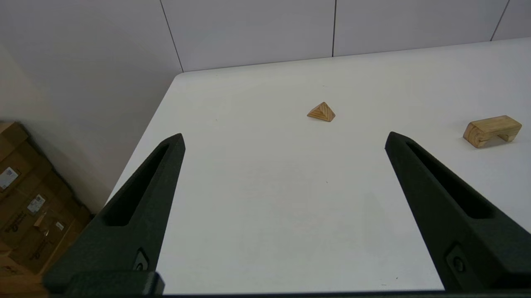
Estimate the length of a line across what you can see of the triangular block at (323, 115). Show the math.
Physical span ≈ 3.8 cm
Edges: (315, 107), (329, 121)
Span in pixels = √((329 − 315)² + (121 − 107)²) = 20 px
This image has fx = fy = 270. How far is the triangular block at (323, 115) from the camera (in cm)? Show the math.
Depth = focal length × physical span ÷ span in pixels = 270 × 3.8 ÷ 20 = 51.3 cm
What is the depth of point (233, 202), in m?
0.368
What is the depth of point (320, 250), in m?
0.305
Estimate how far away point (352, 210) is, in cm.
34.2
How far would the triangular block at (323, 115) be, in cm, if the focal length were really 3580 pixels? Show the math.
Depth = focal length × physical span ÷ span in pixels = 3580 × 3.8 ÷ 20 = 680.2 cm
